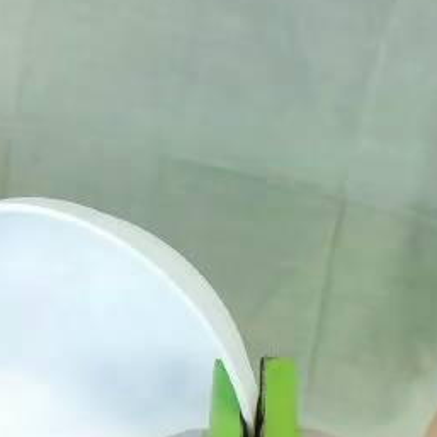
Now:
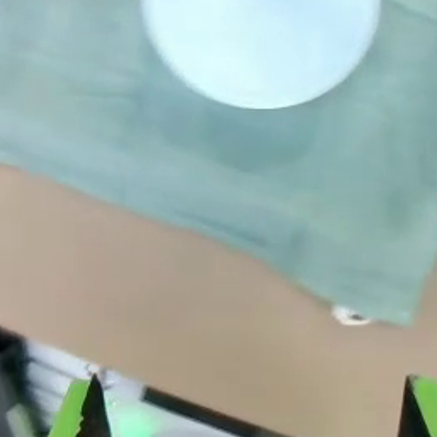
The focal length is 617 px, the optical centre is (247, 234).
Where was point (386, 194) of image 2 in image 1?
[376, 386]
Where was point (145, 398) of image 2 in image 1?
out of view
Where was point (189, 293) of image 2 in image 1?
out of view
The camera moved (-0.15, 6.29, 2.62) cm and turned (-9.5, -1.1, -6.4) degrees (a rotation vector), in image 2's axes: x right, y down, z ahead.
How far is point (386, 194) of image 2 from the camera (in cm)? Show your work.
Same point in image 1: (376, 386)
Lens distortion: too large to triangulate
Depth ~ 34.6 cm
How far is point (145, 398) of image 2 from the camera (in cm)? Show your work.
Same point in image 1: out of view, so can't triangulate
Depth ~ 60.5 cm
